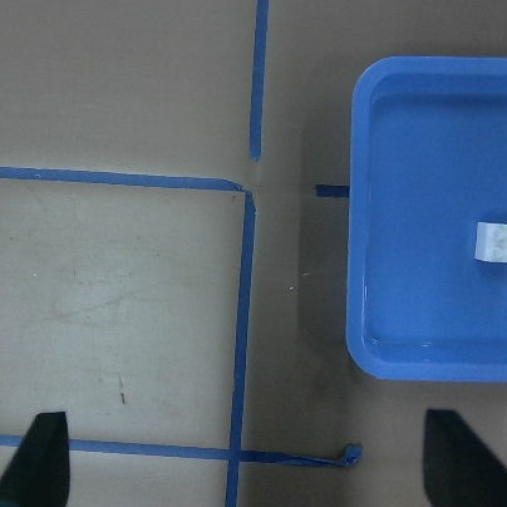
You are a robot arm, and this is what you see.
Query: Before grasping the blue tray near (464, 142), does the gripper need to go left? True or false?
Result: false
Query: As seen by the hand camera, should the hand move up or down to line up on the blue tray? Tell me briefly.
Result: Shift up, then it points at the blue tray.
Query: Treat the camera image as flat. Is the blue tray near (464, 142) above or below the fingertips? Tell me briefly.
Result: The blue tray near (464, 142) appears above the fingertips in the camera image.
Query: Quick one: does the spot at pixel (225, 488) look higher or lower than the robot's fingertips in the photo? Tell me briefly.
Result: The spot at pixel (225, 488) is lower in the photo.
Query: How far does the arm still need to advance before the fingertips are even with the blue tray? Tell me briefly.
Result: About 35.7 cm, forward only.
